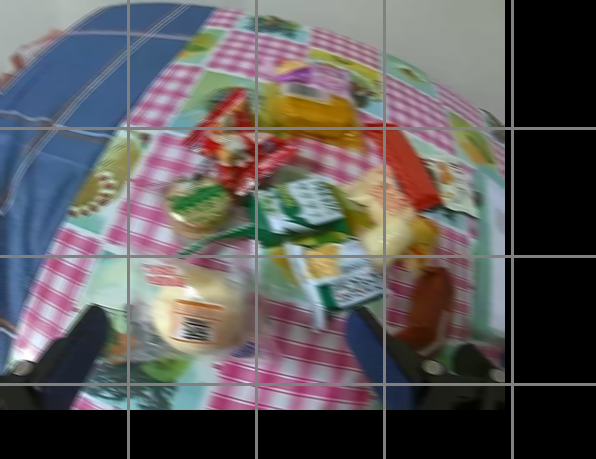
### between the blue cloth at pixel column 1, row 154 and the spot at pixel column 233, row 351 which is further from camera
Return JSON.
{"result": "blue cloth at pixel column 1, row 154"}

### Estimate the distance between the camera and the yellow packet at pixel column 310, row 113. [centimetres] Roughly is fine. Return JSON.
{"result_cm": 26}

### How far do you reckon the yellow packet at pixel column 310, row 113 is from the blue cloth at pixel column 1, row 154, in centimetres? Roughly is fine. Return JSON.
{"result_cm": 36}

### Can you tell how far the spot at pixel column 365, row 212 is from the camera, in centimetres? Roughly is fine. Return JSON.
{"result_cm": 25}

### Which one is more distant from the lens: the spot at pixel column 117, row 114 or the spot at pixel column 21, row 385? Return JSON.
{"result": "spot at pixel column 117, row 114"}

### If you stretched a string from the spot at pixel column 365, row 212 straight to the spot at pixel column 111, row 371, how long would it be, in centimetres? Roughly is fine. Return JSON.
{"result_cm": 25}

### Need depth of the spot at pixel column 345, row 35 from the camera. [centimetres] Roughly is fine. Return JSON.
{"result_cm": 42}

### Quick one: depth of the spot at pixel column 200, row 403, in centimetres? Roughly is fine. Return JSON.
{"result_cm": 15}

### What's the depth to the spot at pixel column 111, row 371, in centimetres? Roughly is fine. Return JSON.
{"result_cm": 15}

